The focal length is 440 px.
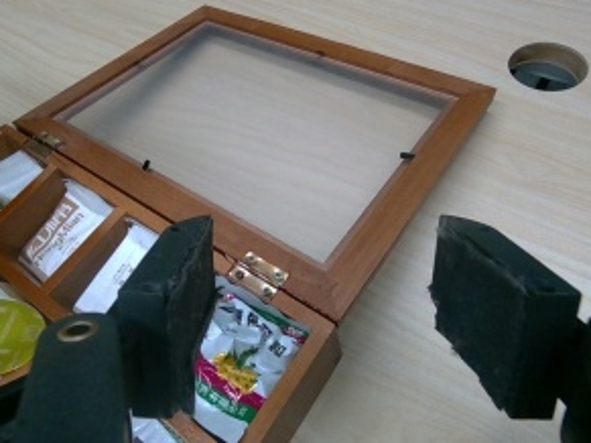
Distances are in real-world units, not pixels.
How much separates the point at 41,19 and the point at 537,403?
531 mm

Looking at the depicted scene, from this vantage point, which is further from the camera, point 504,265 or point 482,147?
point 482,147

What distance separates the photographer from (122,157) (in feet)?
0.86

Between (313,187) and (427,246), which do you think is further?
(313,187)

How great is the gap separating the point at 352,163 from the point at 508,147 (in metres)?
0.10

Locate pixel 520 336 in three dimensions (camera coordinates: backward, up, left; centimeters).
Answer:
(-6.9, -1.8, -3.5)

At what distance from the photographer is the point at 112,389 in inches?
2.12

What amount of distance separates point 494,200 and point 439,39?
14.8 cm

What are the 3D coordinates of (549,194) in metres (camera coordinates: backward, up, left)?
(-0.257, 0.016, -0.147)

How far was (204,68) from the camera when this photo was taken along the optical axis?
361 mm

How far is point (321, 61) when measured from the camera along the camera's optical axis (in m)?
0.33

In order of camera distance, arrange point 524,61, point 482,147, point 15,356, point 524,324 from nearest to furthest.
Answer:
point 524,324
point 15,356
point 482,147
point 524,61

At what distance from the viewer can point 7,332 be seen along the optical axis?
23.2 centimetres

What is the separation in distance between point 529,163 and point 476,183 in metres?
0.04

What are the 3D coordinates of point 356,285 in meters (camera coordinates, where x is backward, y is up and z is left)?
(-0.196, -0.028, -0.027)

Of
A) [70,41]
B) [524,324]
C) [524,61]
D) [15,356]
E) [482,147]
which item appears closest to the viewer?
[524,324]

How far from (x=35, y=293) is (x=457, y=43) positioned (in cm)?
32.4

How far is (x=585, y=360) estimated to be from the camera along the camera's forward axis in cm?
6.4

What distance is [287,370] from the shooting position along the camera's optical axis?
17.7 centimetres

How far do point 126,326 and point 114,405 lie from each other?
1.9cm

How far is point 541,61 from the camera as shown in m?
0.31

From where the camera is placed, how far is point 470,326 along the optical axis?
83 millimetres

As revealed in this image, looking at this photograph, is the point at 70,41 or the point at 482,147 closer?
the point at 482,147
